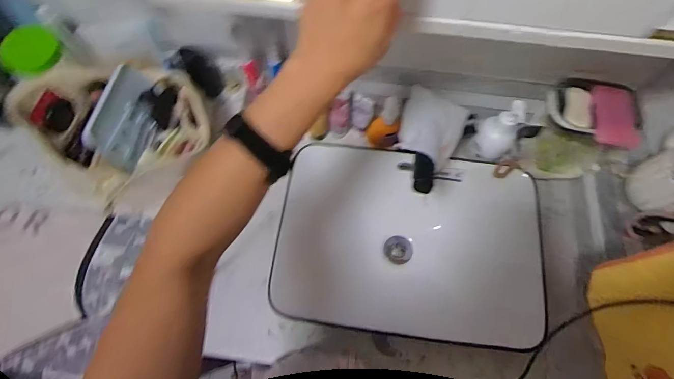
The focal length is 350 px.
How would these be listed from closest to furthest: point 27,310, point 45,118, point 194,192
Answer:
point 194,192 → point 45,118 → point 27,310

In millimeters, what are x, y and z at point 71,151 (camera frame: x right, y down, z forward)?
(-390, -56, 511)

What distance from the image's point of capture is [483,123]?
0.62m

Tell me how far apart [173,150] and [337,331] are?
39.3 centimetres

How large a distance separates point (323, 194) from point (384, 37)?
0.37 metres

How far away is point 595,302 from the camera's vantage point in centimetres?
49.4

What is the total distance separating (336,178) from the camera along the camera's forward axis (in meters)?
0.65

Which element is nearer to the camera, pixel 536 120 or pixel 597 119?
pixel 597 119

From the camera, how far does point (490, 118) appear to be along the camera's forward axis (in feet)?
2.00

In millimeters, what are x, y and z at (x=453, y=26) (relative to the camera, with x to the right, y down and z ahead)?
(120, -168, 358)

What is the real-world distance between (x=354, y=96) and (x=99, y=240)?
479mm

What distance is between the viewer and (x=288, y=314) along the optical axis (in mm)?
572

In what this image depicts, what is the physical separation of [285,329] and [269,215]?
8.07 inches

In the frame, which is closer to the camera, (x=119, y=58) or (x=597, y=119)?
(x=597, y=119)

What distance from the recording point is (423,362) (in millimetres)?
558

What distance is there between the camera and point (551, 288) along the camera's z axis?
57.0 cm

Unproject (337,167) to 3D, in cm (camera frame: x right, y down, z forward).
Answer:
(0.1, -4.0, 65.0)

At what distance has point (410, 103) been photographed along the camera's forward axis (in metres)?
0.58

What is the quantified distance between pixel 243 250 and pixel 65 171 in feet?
0.96

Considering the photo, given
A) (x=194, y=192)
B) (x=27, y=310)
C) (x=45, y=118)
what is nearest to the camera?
(x=194, y=192)

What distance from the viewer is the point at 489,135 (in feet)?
2.06

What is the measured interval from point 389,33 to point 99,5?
507 millimetres
